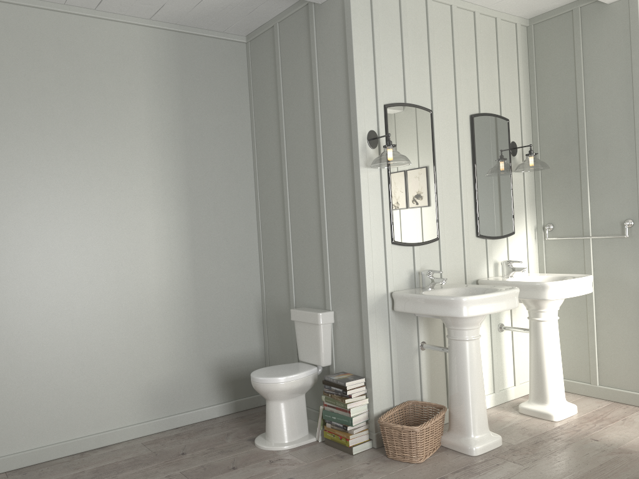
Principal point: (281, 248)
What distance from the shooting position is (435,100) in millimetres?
3545

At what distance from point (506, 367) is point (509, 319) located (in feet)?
1.11

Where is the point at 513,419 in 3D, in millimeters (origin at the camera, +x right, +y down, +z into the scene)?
(1499, 1107, 3562)

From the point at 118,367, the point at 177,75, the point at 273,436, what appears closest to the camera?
the point at 273,436

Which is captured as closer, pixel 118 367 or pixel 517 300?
pixel 517 300

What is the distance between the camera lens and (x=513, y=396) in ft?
13.0

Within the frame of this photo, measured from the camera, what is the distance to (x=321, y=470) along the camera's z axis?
9.72ft

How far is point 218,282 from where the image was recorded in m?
3.98

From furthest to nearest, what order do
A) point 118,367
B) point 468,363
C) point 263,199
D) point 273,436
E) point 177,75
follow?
point 263,199, point 177,75, point 118,367, point 273,436, point 468,363

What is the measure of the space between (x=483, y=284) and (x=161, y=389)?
2.28 m

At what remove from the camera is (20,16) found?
3.28 metres

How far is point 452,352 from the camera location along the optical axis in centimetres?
316

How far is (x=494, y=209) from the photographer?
12.7 ft

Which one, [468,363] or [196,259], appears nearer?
[468,363]

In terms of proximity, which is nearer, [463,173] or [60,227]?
[60,227]

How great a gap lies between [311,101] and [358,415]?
1.96 m

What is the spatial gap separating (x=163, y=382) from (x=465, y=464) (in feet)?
6.46

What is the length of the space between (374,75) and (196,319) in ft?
6.58

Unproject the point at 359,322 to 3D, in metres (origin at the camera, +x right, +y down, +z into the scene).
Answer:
(0.47, 0.44, 3.28)

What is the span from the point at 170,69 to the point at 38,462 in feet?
8.70

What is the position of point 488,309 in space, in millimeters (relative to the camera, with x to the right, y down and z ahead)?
(1110, 329, 2945)

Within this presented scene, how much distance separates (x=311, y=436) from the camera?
3419 mm

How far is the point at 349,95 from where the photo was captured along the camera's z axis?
3.22 metres
